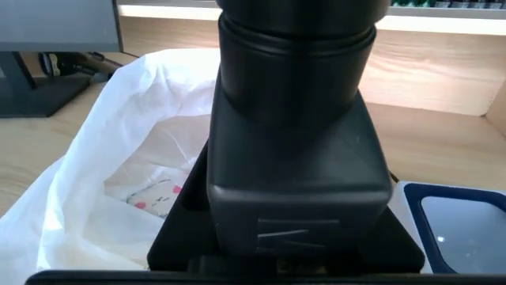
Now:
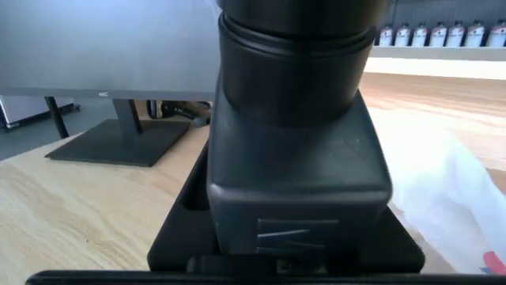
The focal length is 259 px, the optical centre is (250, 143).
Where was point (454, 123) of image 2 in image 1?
hidden
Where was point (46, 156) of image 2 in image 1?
out of view
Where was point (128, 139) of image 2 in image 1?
[21, 96]
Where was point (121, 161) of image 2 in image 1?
[15, 115]
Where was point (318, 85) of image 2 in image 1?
on the gripper
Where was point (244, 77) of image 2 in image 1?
on the gripper
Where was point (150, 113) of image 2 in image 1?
[46, 71]
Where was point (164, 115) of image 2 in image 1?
[63, 73]
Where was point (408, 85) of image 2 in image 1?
hidden
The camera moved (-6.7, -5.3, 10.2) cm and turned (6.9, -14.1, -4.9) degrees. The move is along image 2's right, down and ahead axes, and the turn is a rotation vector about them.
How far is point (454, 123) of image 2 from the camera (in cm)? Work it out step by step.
In image 1: hidden, so can't triangulate
Depth ≈ 38.4 cm
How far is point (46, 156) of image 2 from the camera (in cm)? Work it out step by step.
In image 1: out of view, so can't triangulate
Depth ≈ 48.6 cm
